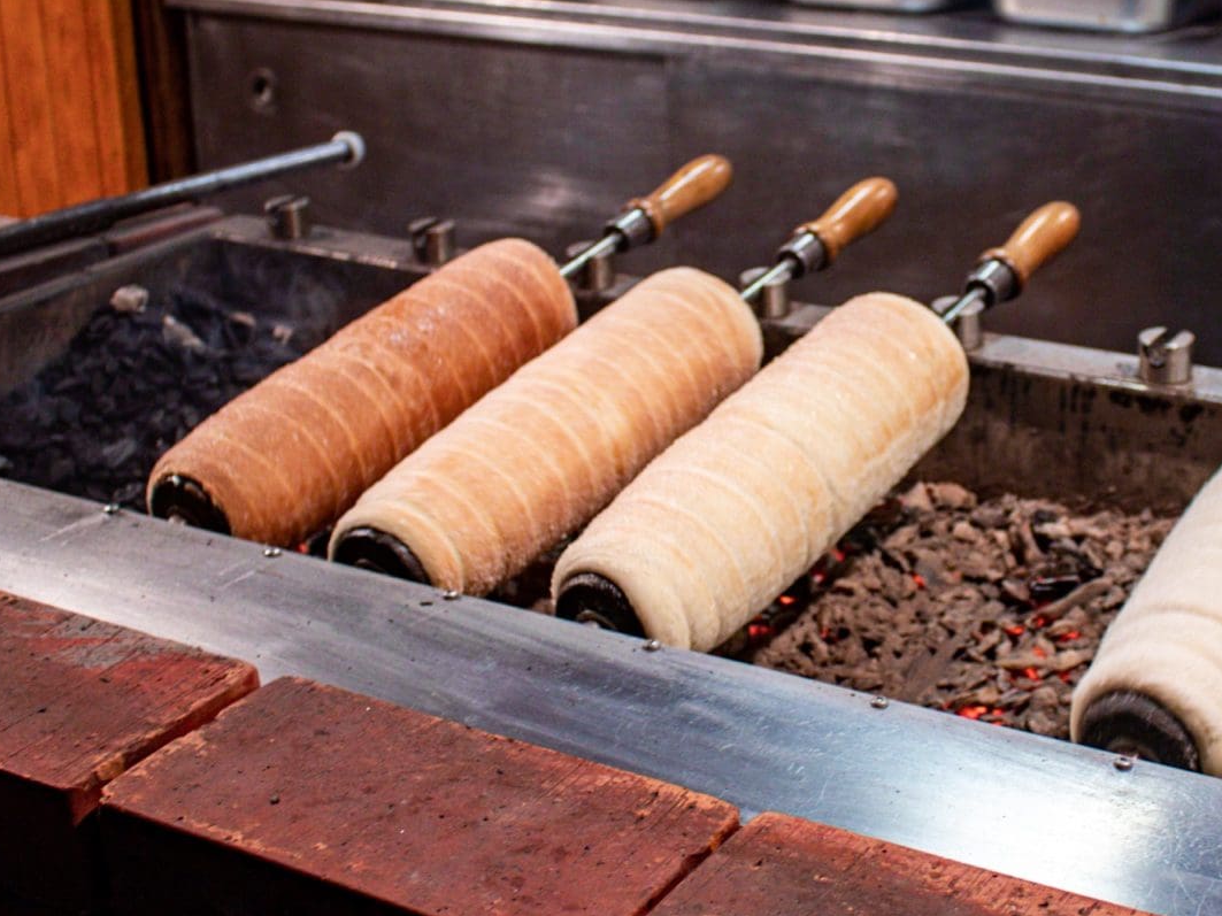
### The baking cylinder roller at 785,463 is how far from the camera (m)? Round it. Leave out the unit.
1.26

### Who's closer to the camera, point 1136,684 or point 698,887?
point 698,887

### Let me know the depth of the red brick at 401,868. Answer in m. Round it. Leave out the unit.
0.94

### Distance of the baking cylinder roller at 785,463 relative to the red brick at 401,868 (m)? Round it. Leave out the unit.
0.37

